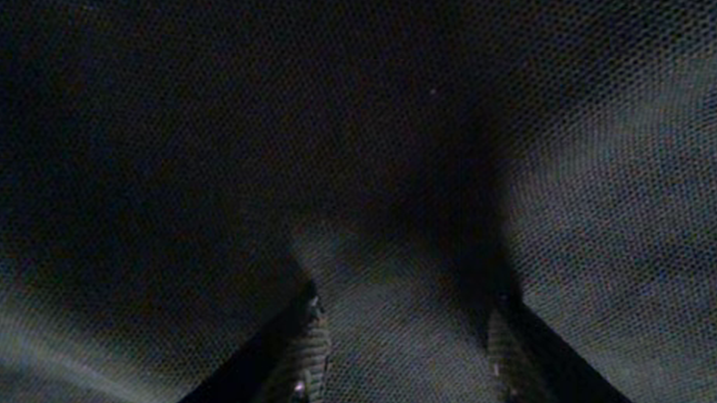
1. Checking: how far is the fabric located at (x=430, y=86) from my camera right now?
79 mm
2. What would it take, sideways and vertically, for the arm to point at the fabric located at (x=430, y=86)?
right: 4 mm, up: 46 mm
